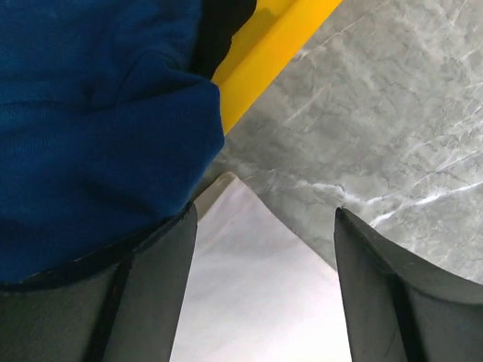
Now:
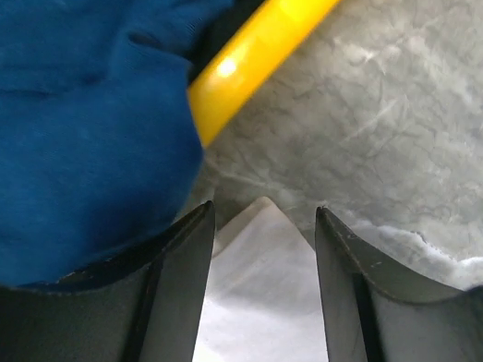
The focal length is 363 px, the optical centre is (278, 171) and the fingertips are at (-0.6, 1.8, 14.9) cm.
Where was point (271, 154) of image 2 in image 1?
[230, 136]
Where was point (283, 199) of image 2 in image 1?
[242, 171]
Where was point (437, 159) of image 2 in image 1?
[351, 130]
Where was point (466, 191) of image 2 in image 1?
[370, 152]
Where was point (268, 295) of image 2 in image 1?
[235, 248]
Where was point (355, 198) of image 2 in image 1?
[296, 164]
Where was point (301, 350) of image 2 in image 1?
[261, 285]
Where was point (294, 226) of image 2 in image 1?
[252, 192]
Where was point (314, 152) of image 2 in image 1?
[264, 132]
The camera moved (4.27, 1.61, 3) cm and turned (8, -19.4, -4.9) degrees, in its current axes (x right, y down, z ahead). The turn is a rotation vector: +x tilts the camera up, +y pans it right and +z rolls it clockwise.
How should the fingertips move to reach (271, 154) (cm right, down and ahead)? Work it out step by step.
Match in image 1: (230, 136)
Lens distortion: small
Corrected for the turn = (230, 136) rotated by (-8, 19.4, 4.9) degrees = (355, 188)
Parallax in x = 355 - 271 = 84 px
Pixels from centre = 355 - 278 = 77 px
Depth = (focal length · move right - pixels from centre · move ahead) / parallax = (363 · 4.27 - 77 · 3) / 84 = (1550.01 - 231) / 84 = 1319.01 / 84 = 15.7 cm
Right of the camera = (x - centre x) · depth / focal length = (271 - 278) · 15.7 / 363 = -0.3 cm
Down from the camera = (y - centre y) · depth / focal length = (154 - 171) · 15.7 / 363 = -0.7 cm
From the fingertips = (right, down, depth) - fingertips = (-0.3, -0.7, 15.7) - (-0.6, 1.8, 14.9) = (0.3, -2.5, 0.8) cm
If I closed now, would that point be between the fingertips? no
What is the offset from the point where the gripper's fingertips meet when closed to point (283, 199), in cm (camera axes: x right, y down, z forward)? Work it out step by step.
Match in image 1: (242, 171)
Lens distortion: small
Corrected for the turn = (242, 171) rotated by (-8, 19.4, 4.9) degrees = (365, 225)
Parallax in x = 365 - 283 = 82 px
Pixels from centre = 365 - 278 = 87 px
Depth = (focal length · move right - pixels from centre · move ahead) / parallax = (363 · 4.27 - 87 · 3) / 82 = (1550.01 - 261) / 82 = 1289.01 / 82 = 15.7 cm
Right of the camera = (x - centre x) · depth / focal length = (283 - 278) · 15.7 / 363 = 0.2 cm
Down from the camera = (y - centre y) · depth / focal length = (199 - 171) · 15.7 / 363 = 1.2 cm
From the fingertips = (right, down, depth) - fingertips = (0.2, 1.2, 15.7) - (-0.6, 1.8, 14.9) = (0.8, -0.6, 0.8) cm
If I closed now, would that point be between the fingertips? maybe
